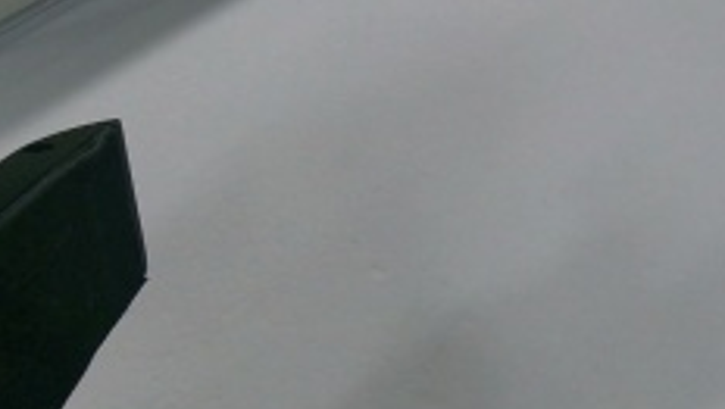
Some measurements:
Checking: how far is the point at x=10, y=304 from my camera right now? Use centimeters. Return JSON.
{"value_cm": 7.3}
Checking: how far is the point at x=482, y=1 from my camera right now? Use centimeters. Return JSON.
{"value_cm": 20.1}
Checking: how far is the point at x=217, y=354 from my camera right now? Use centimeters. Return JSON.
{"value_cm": 15.9}
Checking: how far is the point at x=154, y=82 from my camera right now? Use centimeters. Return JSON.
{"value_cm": 20.4}
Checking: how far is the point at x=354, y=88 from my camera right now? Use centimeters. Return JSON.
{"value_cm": 19.1}
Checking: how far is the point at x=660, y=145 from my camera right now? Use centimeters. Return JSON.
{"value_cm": 16.8}
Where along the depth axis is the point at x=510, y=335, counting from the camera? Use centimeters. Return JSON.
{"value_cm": 15.0}
